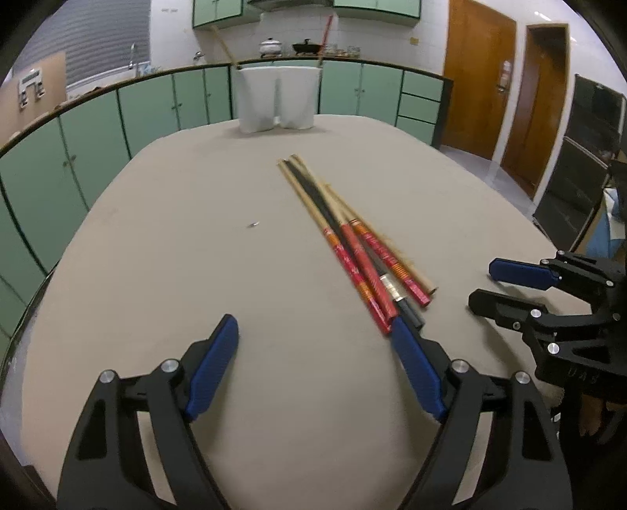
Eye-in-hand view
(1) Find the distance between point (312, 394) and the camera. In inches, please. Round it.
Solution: 4 inches
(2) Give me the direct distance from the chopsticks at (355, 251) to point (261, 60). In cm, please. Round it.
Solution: 248 centimeters
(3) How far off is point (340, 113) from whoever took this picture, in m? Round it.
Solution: 1.96 meters
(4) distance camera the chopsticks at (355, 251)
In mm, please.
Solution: 155 millimeters
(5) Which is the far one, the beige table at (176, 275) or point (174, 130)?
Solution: point (174, 130)
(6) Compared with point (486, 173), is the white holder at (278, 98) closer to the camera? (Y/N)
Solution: Y
